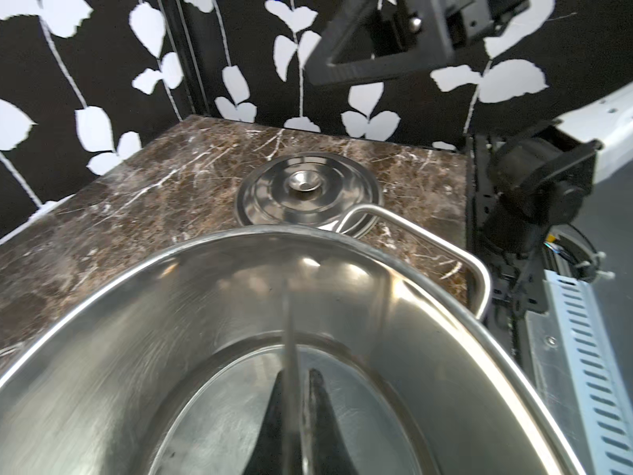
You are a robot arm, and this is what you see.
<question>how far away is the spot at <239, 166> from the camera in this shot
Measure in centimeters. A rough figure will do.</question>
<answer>55 cm</answer>
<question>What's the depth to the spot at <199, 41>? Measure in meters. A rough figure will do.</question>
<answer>0.67 m</answer>
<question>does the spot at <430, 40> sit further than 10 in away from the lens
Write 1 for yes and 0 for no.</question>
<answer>0</answer>
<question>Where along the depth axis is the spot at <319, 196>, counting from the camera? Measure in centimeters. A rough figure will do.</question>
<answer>45 cm</answer>
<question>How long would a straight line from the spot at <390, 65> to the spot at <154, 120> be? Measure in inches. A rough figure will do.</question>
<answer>28 in</answer>
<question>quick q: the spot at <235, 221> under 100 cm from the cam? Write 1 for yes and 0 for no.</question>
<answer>1</answer>
